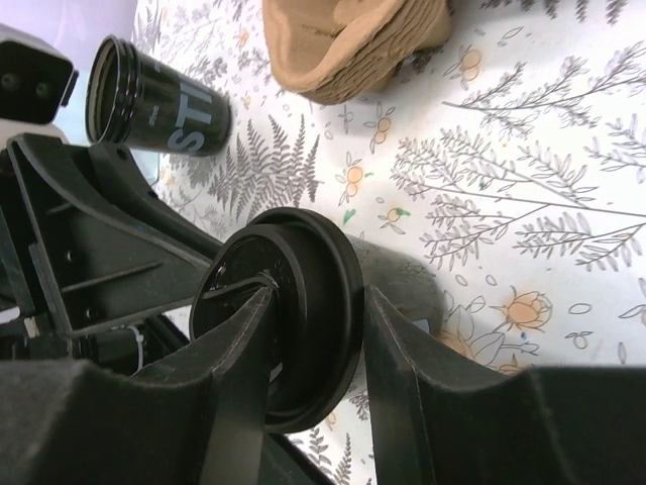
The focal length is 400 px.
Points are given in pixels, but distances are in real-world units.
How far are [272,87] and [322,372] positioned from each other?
0.887 ft

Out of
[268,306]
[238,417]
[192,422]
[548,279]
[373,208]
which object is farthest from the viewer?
[373,208]

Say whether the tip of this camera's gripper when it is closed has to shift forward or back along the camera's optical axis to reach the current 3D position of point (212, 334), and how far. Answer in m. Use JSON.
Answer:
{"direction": "back", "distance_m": 0.051}

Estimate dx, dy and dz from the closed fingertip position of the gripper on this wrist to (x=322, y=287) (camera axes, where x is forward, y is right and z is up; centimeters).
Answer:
(-0.9, 0.1, 0.5)

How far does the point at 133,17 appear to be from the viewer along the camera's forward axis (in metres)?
0.64

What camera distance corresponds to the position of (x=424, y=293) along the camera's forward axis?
223 millimetres

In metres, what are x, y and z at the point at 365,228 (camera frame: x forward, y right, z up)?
(0.255, 0.027, 0.012)

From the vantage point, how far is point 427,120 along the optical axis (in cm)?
22.8

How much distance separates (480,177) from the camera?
204 mm

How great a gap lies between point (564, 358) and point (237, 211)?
27.5 centimetres

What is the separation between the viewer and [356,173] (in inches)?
10.37

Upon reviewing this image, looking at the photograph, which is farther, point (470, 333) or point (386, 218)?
point (386, 218)

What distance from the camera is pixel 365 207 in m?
0.26

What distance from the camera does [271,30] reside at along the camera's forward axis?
232 millimetres

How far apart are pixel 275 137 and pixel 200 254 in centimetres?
16.7

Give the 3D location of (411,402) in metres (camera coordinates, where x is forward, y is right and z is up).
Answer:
(0.066, 0.015, -0.026)

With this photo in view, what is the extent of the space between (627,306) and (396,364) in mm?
133

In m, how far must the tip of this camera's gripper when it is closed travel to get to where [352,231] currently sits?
0.12

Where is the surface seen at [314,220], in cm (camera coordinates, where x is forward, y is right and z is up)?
(15.7, -0.4, 1.0)

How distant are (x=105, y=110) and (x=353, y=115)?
0.23 m

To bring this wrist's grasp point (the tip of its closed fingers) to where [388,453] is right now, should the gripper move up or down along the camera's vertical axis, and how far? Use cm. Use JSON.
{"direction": "down", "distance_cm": 2.8}

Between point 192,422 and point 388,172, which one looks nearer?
point 192,422

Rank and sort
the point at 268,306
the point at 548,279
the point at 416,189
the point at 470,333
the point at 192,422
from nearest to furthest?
the point at 192,422
the point at 268,306
the point at 548,279
the point at 470,333
the point at 416,189

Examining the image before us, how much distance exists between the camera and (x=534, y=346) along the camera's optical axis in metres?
0.18

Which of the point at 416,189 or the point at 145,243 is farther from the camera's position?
the point at 416,189

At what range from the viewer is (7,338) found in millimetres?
364

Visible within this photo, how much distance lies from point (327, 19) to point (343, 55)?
0.08 metres
